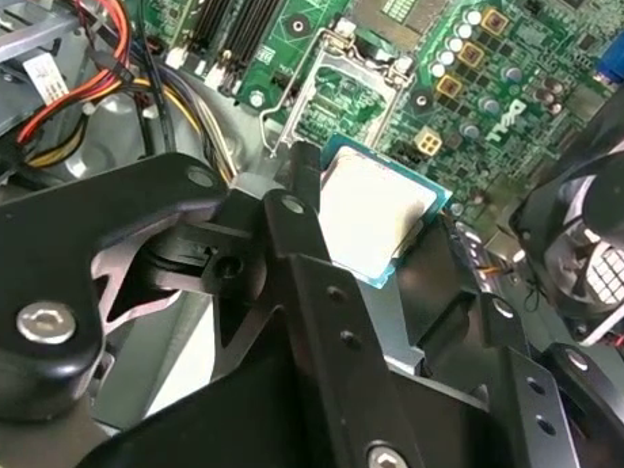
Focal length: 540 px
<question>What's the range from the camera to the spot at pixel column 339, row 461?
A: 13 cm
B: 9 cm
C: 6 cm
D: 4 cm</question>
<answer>C: 6 cm</answer>
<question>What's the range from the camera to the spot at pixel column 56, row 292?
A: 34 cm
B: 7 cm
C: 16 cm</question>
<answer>B: 7 cm</answer>
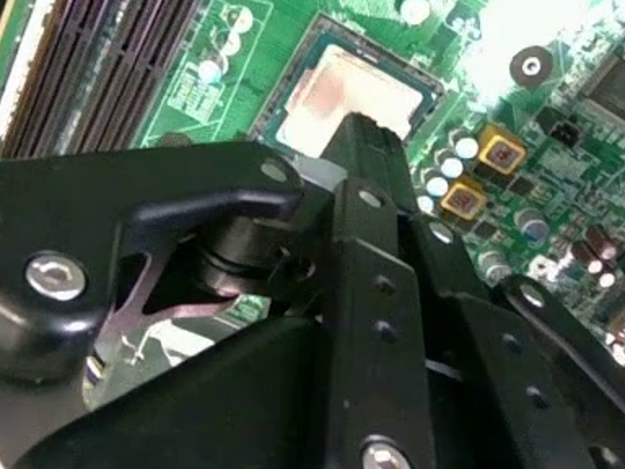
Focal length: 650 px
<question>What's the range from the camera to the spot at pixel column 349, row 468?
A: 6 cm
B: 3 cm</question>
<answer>A: 6 cm</answer>
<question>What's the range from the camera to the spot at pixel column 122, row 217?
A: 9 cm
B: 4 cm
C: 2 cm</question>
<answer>A: 9 cm</answer>
